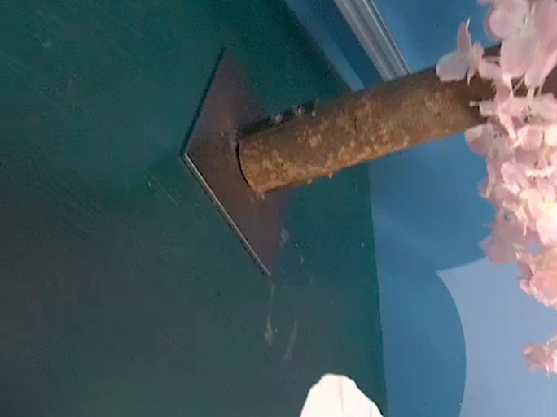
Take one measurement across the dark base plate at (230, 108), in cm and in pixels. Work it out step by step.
Actual size ≈ 14.7 cm
Edge pixels: (209, 84), (258, 263)
Size in pixels = sqrt((258 - 209)^2 + (263 - 84)^2) = 186 px
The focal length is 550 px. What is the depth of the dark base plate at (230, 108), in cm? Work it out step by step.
Distance from the camera = focal length * actual size / size in pixels = 550 * 14.7 / 186 = 43.5 cm
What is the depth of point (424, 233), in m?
0.745
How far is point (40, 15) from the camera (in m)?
0.309
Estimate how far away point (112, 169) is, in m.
0.341
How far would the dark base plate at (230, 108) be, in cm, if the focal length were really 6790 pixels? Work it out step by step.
Distance from the camera = focal length * actual size / size in pixels = 6790 * 14.7 / 186 = 536.6 cm
